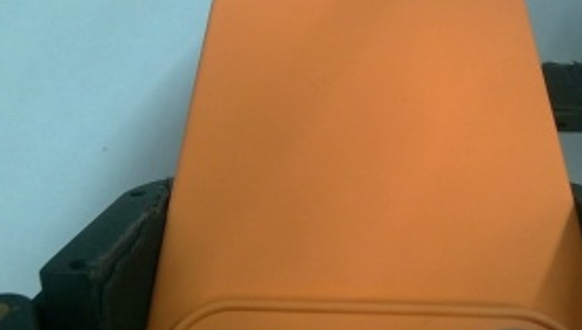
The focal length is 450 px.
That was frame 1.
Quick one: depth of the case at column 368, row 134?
8.7 cm.
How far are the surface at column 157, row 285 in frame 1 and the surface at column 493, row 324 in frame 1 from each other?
5.6 cm.
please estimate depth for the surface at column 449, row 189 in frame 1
8.1 cm.
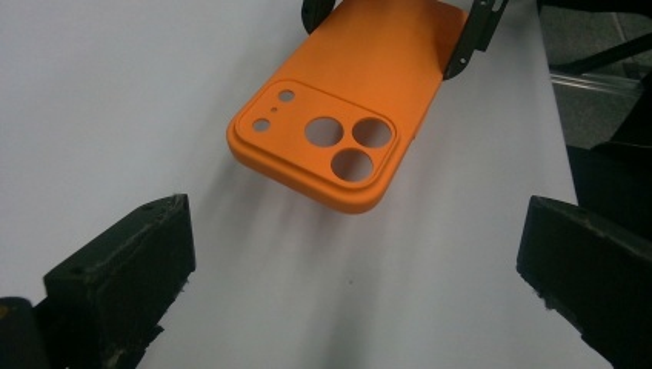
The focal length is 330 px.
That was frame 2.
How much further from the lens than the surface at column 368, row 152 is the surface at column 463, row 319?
3.4 cm.
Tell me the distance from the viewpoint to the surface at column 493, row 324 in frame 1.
7.0 cm.
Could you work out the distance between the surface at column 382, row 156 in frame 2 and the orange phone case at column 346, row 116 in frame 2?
2.5 cm.
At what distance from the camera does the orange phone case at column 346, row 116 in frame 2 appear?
14.8 cm.
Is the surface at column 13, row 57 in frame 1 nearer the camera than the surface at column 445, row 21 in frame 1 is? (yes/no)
No.
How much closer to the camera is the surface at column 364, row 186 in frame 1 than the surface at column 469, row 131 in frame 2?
15.5 cm.
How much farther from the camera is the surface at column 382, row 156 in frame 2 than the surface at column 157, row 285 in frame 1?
6.0 cm.
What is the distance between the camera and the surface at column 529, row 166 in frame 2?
22.3 cm.
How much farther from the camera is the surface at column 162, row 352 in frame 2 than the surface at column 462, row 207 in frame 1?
7.8 cm.
